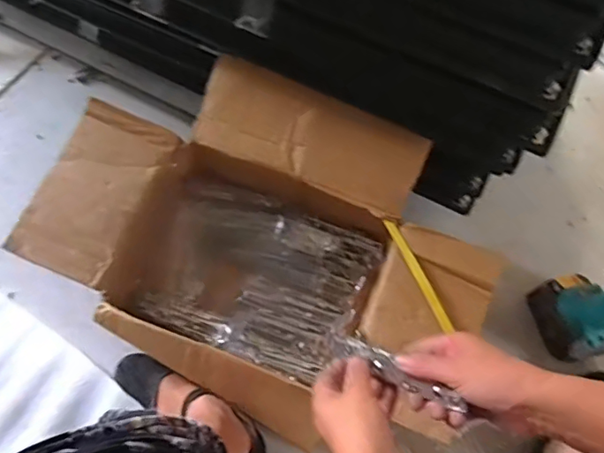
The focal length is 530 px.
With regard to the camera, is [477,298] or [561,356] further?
[561,356]

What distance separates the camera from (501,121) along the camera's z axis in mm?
648

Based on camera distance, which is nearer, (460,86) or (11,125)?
(460,86)

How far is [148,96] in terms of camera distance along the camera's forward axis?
39.70 inches

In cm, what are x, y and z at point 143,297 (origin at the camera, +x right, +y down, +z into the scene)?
(-25.2, 11.2, 82.7)

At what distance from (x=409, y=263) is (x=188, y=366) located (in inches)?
13.33

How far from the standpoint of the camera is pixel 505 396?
43.3 centimetres

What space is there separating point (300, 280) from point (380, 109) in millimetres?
297

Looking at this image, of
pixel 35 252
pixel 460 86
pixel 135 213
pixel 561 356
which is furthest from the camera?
pixel 561 356

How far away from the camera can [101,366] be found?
778 millimetres

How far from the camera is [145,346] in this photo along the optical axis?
0.72m

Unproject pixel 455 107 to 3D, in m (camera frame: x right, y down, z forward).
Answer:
(0.182, -0.143, 0.658)

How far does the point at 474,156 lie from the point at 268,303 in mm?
377

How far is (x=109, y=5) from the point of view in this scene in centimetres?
83.7

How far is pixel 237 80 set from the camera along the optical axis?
0.82 metres

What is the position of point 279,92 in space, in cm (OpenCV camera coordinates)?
(-3.6, -20.6, 81.9)

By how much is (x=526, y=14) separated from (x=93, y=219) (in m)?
0.58

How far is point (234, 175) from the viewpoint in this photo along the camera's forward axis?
90.4cm

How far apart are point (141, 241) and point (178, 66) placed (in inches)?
12.65

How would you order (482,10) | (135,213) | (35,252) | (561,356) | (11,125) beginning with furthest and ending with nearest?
(11,125)
(561,356)
(135,213)
(35,252)
(482,10)

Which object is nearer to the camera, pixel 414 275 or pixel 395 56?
pixel 395 56

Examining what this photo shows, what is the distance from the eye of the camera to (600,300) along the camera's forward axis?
804 millimetres

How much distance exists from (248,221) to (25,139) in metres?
0.47
